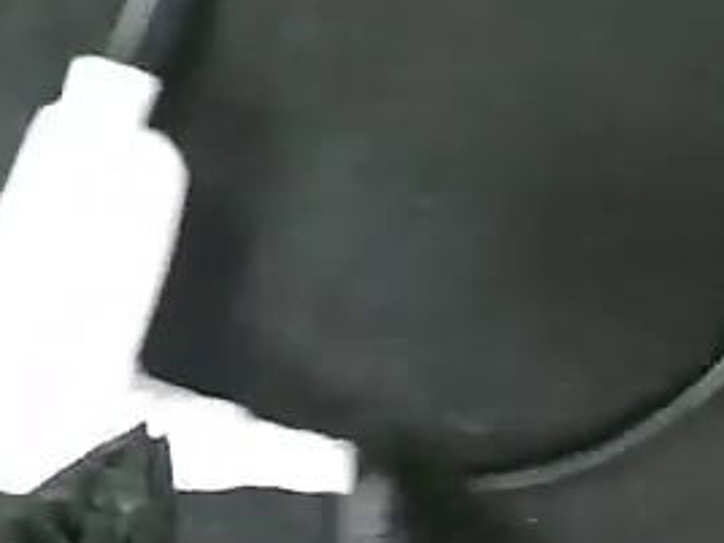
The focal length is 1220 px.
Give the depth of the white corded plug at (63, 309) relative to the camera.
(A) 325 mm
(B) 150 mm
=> (B) 150 mm
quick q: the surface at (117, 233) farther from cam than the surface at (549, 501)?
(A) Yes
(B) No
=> (B) No
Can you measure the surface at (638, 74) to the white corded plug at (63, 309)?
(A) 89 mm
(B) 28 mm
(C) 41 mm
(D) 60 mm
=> (A) 89 mm
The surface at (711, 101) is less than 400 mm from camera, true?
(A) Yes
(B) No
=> (A) Yes
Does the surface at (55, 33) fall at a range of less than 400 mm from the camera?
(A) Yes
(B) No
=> (A) Yes
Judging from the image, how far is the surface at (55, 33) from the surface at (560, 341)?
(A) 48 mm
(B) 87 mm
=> (B) 87 mm
